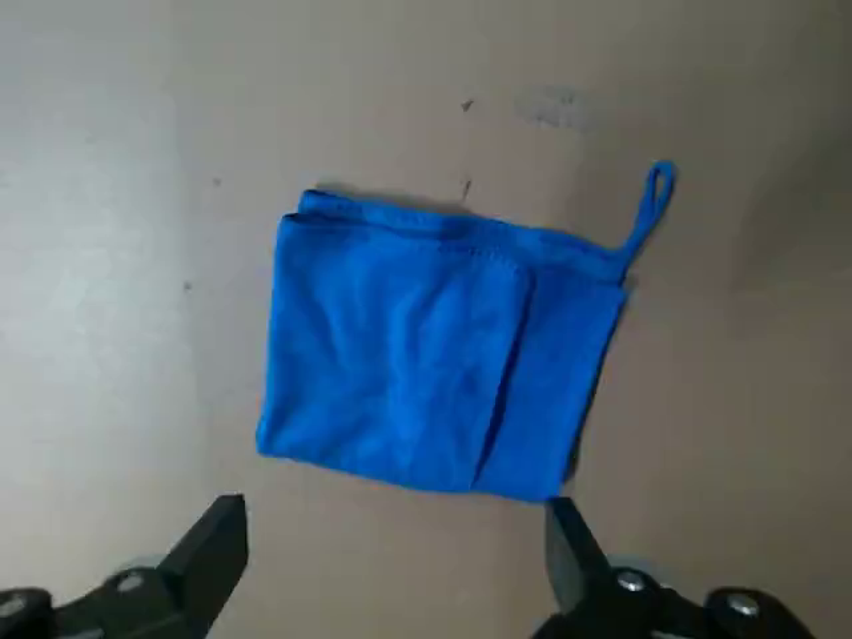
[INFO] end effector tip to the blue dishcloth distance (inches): 4.4
